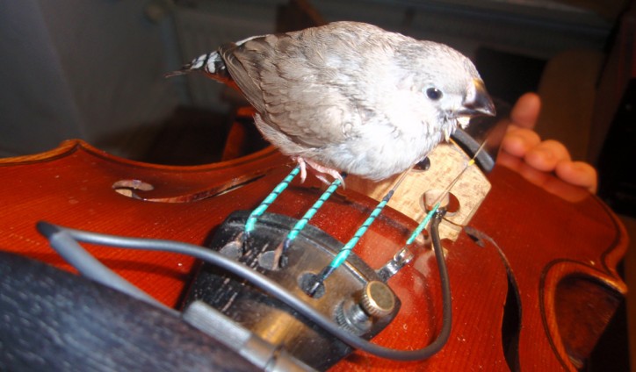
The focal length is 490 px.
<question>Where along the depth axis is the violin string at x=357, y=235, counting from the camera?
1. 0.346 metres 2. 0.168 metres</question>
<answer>2. 0.168 metres</answer>
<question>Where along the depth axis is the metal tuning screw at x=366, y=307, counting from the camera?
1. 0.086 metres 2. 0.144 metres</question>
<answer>2. 0.144 metres</answer>
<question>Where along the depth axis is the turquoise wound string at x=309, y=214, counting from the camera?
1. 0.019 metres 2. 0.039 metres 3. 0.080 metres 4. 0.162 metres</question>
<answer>4. 0.162 metres</answer>
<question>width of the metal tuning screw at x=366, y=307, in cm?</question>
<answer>0.9 centimetres</answer>
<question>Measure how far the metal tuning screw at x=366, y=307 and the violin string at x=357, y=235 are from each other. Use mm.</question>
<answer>30 millimetres</answer>
